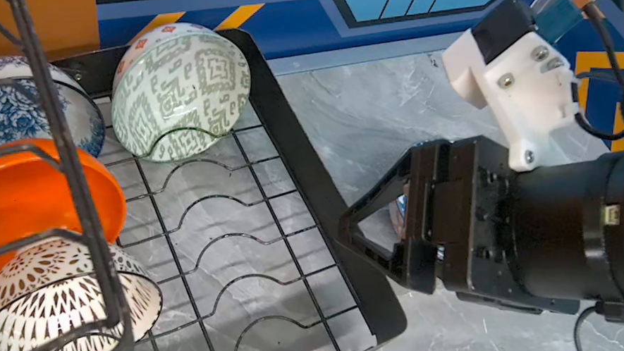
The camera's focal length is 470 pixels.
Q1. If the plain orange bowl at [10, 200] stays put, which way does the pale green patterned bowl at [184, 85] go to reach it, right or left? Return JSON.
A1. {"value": "left"}

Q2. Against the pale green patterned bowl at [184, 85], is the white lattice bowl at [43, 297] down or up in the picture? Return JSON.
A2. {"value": "down"}

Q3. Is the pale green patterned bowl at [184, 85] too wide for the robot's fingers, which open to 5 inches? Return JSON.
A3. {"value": false}

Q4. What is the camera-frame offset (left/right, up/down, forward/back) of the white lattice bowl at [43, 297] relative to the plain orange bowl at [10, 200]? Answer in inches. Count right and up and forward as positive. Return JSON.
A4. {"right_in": 1.5, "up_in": -1.9, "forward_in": -1.6}

